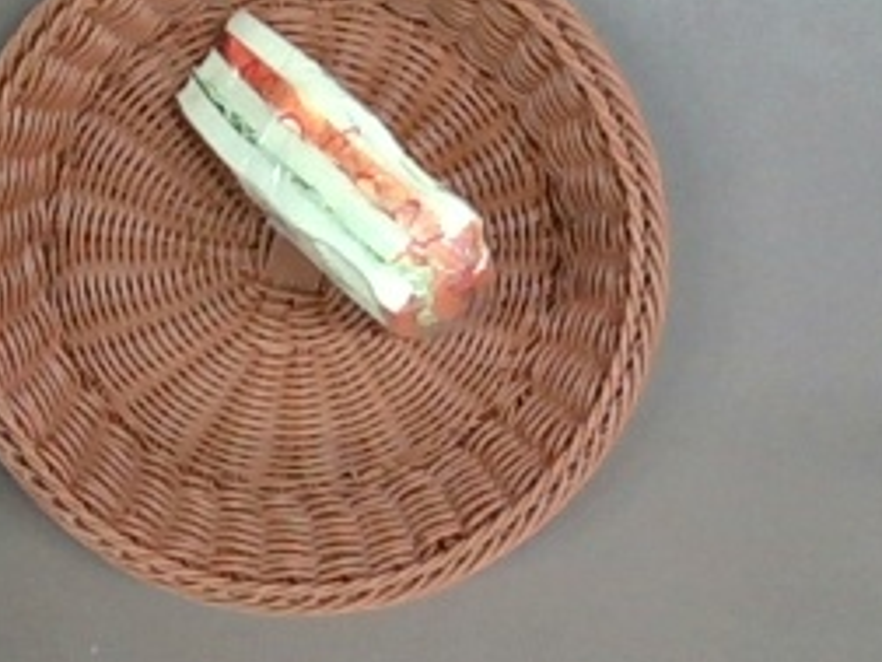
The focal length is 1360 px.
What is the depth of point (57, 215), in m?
0.581
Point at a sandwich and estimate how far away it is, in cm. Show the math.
Location: (334, 173)
Edges: (206, 57), (461, 303)
Size in the image = sqrt((461 - 206)**2 + (303 - 57)**2) = 354 px
Real size ~ 14.4 cm
Depth = focal length * real size / size in the image = 1360 * 14.4 / 354 = 55.3 cm
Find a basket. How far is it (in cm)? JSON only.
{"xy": [89, 359], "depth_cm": 59.1}
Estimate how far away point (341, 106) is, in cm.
52.0
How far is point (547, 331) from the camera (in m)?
0.589
